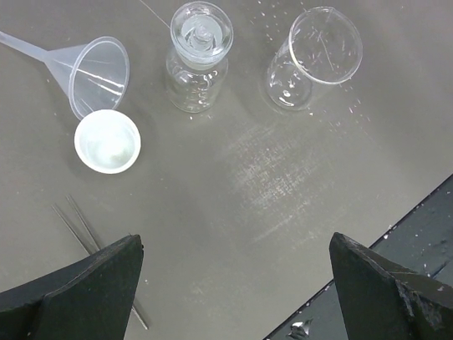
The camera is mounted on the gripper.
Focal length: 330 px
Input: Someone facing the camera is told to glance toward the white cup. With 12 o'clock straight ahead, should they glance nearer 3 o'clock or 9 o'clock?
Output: 3 o'clock
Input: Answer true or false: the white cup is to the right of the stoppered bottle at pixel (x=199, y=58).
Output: false
